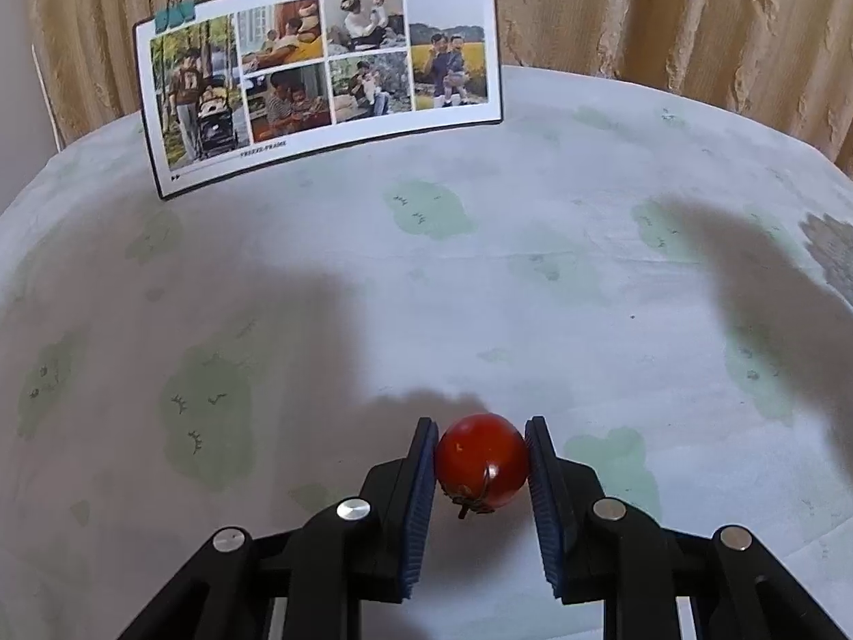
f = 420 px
Query: What's the distance to the red fruit at [479, 452] from the camera position? Answer in a sentence.
Result: I'd estimate 10.3 centimeters.
Query: Would the red fruit at [479, 452] go between two walls 1.1 centimeters apart? Reply YES or NO.
Result: NO.
Query: What's the spatial distance between the clipped photo sheet at [286, 70] and the red fruit at [479, 452]? Tell me briefly.
Result: Roughly 29.4 centimeters in a straight line.
